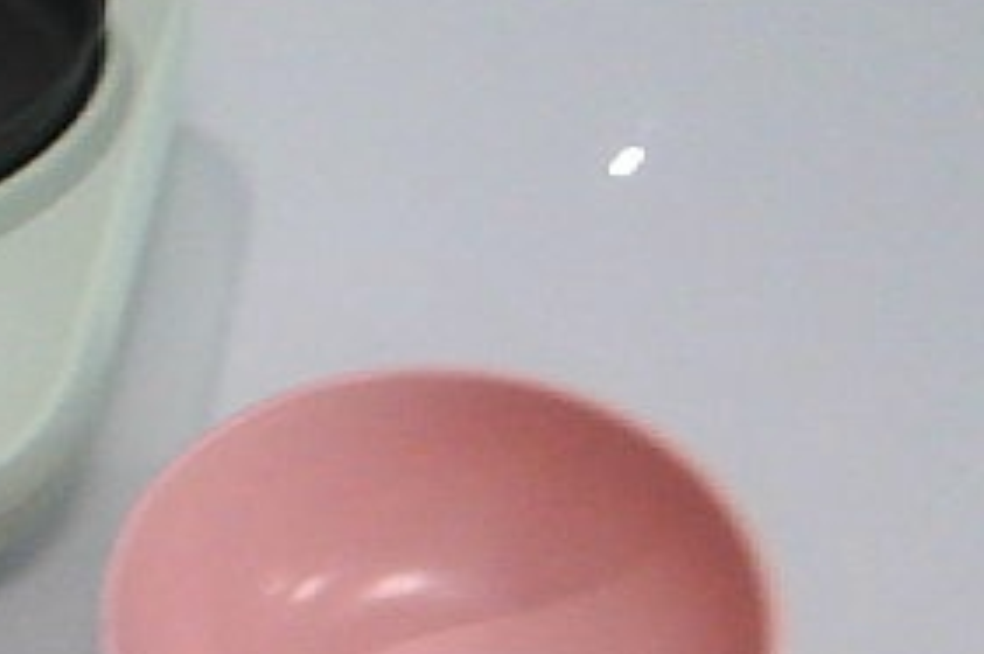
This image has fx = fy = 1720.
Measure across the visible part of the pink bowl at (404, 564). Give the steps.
True size ≈ 12.6 cm
Edge pixels: (103, 631), (768, 631)
Size in the image = 768 - 103 = 665 px
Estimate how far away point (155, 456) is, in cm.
45.2
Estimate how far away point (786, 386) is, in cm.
45.1
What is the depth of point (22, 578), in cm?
42.7
